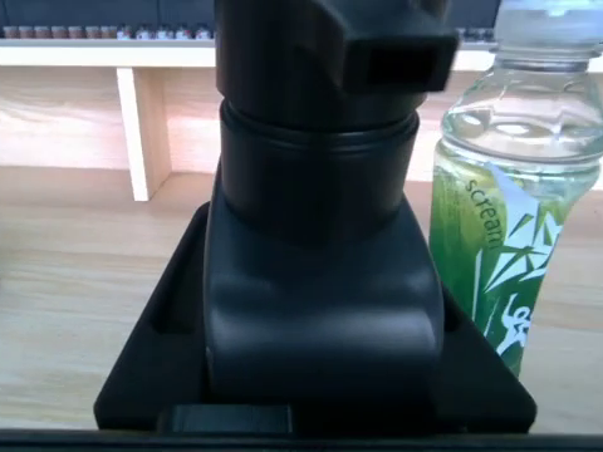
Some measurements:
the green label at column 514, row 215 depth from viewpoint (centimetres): 19.3
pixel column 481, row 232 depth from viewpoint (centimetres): 20.3
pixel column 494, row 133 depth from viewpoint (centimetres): 19.0
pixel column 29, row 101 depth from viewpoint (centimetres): 54.5
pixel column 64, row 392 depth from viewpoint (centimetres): 25.2
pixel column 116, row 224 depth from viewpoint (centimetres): 44.4
